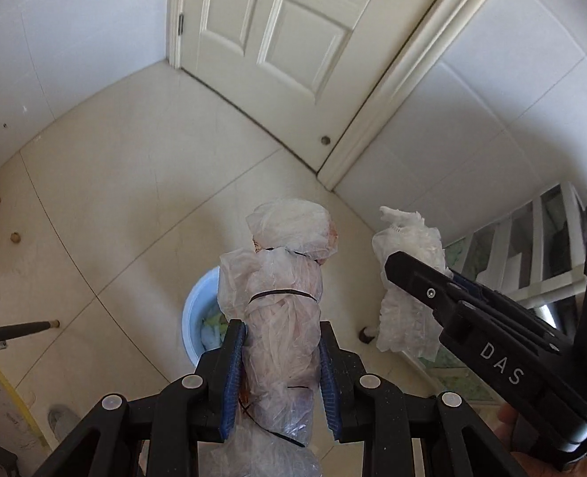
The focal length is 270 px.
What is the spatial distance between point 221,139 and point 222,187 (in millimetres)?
236

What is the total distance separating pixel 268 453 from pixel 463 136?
0.822m

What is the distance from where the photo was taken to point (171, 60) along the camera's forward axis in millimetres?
1115

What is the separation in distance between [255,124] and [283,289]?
1.185 metres

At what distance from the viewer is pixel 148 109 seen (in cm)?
100.5

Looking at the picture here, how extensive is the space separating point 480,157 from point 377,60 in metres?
0.397

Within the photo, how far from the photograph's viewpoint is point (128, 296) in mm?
740

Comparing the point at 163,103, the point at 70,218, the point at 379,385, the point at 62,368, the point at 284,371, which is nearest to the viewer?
the point at 379,385

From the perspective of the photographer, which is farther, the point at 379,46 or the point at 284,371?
the point at 379,46

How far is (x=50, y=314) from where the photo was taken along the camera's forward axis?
61.0 centimetres

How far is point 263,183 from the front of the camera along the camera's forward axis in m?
1.061

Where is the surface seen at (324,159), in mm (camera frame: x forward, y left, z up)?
(1081, -124, 316)

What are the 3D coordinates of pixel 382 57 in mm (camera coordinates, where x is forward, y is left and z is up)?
(637, -259, 512)

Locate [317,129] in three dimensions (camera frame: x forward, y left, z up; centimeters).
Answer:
(99.4, -9.2, 41.0)

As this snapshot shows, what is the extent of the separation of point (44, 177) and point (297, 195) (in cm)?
104.8

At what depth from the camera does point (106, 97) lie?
95.3cm

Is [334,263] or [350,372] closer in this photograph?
[350,372]

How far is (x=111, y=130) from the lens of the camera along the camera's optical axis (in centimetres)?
90.9

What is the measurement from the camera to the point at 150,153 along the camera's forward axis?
3.073 feet

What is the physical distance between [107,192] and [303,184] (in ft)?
2.515

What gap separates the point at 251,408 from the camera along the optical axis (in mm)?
90

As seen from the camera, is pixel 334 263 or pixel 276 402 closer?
pixel 276 402

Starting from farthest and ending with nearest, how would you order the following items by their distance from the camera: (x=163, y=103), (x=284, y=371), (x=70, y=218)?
(x=163, y=103) > (x=70, y=218) > (x=284, y=371)
